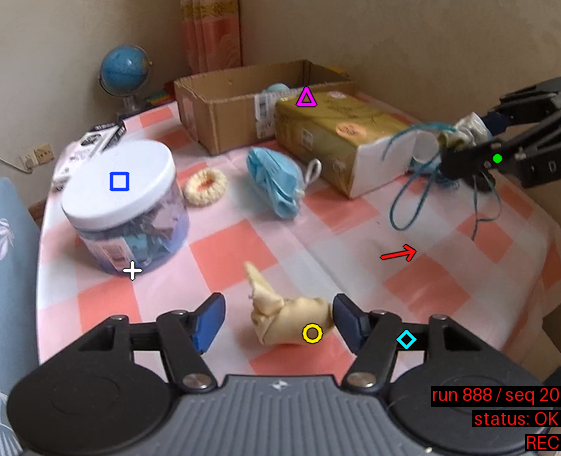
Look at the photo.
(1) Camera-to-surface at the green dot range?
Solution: 0.125 m
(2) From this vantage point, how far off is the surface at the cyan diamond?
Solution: 0.087 m
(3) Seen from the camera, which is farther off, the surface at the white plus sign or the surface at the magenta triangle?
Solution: The surface at the magenta triangle
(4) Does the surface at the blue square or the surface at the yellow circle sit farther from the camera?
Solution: The surface at the blue square
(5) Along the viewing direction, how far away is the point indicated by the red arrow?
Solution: 0.218 m
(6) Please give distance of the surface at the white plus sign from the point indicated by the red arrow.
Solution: 0.232 m
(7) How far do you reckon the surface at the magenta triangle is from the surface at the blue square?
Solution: 0.229 m
